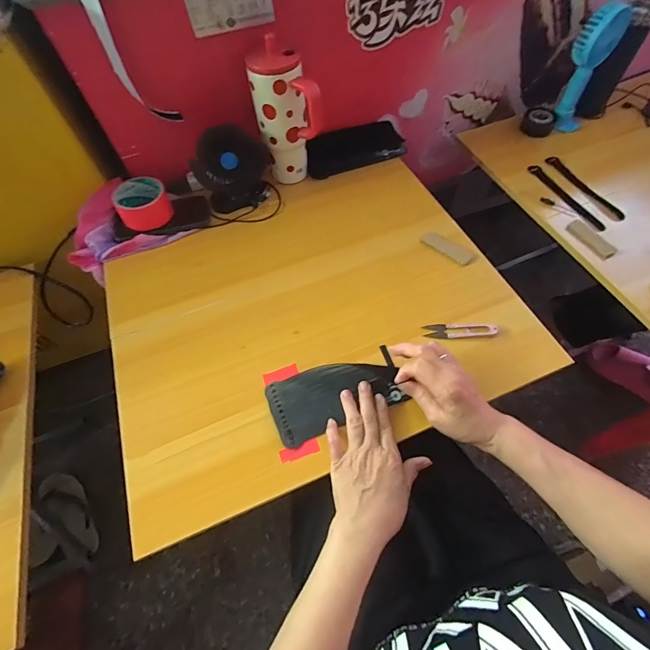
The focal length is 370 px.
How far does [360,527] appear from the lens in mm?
390

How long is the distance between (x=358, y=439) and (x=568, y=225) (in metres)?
0.573

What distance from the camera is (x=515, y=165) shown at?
761mm

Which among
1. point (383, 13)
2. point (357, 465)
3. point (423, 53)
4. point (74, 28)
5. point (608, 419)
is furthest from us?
point (608, 419)

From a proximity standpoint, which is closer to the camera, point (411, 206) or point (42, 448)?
point (411, 206)

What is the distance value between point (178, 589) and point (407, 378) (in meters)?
0.822

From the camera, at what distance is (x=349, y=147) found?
952 mm

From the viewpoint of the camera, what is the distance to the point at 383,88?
701mm

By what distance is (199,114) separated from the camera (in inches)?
26.93

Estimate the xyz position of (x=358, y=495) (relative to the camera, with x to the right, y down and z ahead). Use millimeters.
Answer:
(36, 181, 405)

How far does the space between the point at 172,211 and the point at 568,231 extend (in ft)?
2.393

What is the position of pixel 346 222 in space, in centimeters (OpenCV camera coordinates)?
(4.2, -19.9, 69.5)

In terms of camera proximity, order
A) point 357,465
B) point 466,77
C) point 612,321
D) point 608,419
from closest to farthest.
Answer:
point 357,465
point 466,77
point 608,419
point 612,321

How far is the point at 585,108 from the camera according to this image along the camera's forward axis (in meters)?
0.857

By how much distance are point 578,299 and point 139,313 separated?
1258 mm

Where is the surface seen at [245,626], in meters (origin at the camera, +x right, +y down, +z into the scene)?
(-0.174, 0.659, 0.846)

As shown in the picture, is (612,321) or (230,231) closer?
(230,231)

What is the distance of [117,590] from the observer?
0.884m

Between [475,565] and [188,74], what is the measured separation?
0.854 meters

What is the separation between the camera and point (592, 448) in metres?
1.001

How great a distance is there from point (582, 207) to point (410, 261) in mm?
372

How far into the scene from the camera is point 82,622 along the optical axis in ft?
2.797
